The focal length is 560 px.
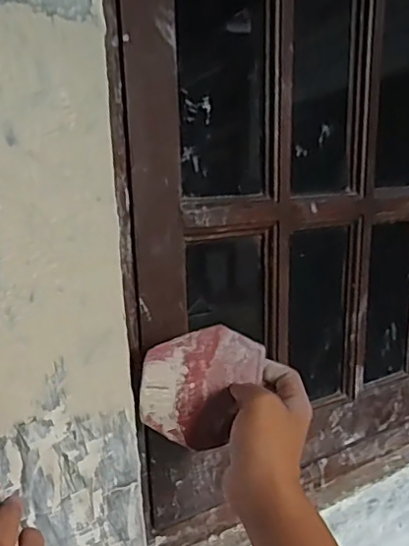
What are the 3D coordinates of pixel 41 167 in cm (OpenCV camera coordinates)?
(-10.7, -6.4, 37.6)

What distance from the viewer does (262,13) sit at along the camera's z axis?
22.26 inches

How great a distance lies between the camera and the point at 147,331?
0.474m

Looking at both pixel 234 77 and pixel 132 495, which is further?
pixel 234 77

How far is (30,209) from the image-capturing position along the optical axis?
1.213 feet

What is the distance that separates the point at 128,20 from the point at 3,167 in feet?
0.540

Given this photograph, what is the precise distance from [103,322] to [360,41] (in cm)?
41.3

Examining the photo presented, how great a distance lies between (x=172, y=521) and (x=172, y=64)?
15.34 inches

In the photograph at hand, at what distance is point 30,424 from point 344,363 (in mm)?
421

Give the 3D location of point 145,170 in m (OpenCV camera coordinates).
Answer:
(-0.050, -0.075, 0.472)

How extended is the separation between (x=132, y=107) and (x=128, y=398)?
0.721ft

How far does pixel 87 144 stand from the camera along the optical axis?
0.398 meters

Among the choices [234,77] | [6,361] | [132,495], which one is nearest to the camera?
[6,361]

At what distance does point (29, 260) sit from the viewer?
366mm

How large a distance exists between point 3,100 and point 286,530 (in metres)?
0.323

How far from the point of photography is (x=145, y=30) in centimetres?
47.1

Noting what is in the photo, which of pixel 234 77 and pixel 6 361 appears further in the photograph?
pixel 234 77

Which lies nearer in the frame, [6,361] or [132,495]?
[6,361]

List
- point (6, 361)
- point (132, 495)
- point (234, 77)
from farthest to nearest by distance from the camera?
point (234, 77), point (132, 495), point (6, 361)

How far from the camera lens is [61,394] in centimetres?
38.2

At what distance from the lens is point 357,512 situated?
25.14 inches

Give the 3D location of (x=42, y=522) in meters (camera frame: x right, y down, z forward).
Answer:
(-0.117, 0.181, 0.368)

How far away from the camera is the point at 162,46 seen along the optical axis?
0.482 meters
